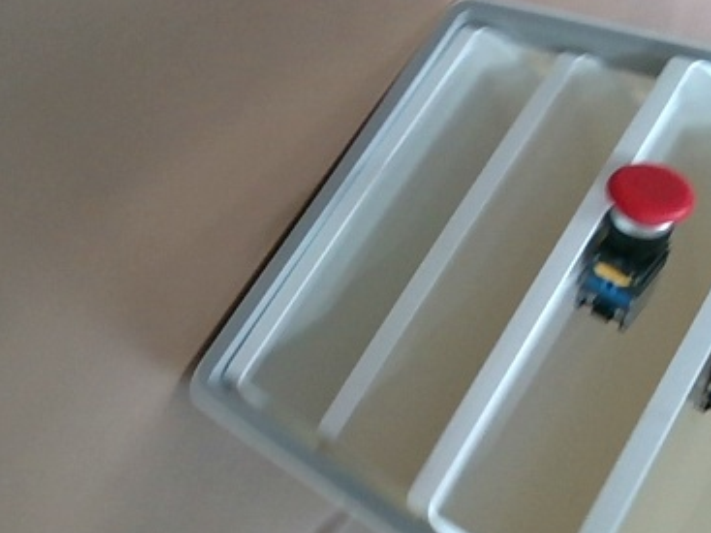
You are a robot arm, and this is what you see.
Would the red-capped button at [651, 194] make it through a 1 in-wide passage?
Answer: No
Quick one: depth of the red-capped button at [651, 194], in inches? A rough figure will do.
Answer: I'd estimate 13 in.
